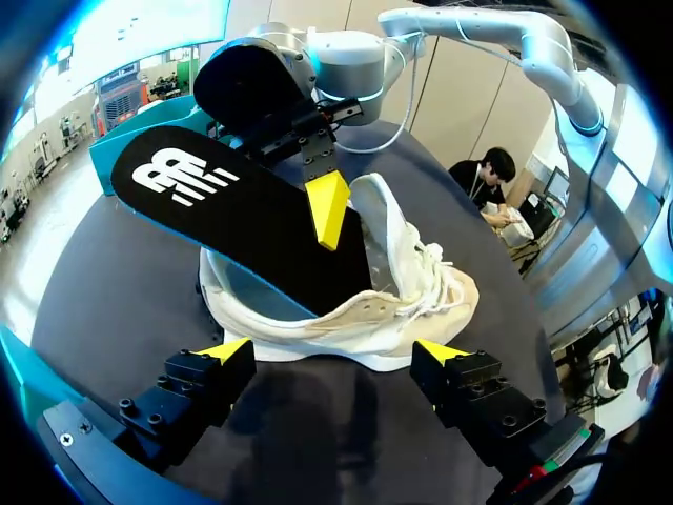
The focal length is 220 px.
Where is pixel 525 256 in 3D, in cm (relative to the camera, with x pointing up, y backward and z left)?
(1.6, -166.9, -197.0)

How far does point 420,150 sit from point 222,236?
76.6cm

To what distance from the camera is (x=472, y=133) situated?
1.742 meters

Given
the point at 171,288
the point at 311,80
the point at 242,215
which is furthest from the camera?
the point at 171,288

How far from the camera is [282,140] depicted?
14.5 centimetres

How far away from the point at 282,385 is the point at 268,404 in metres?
0.024

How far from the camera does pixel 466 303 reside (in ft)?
0.662

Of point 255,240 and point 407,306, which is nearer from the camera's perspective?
point 255,240

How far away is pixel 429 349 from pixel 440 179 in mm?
567

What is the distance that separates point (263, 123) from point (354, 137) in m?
0.574

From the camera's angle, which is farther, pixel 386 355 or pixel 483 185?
pixel 483 185

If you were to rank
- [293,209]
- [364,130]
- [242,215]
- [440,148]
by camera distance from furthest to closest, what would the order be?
[440,148]
[364,130]
[293,209]
[242,215]

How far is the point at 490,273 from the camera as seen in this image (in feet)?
1.081

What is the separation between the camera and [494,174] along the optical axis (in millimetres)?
949

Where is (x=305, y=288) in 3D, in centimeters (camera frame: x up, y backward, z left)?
(-1.7, -11.8, 1.5)

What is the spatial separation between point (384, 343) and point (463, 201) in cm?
46.6

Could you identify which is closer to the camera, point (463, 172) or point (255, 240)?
point (255, 240)

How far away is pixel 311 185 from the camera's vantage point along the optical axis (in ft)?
0.394

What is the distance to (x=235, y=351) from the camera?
0.084m

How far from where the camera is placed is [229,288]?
13.3 centimetres

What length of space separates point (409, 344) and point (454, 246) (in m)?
0.243

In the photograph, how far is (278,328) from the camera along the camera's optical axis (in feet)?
0.453

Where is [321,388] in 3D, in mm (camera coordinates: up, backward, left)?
(-125, -186, 13)
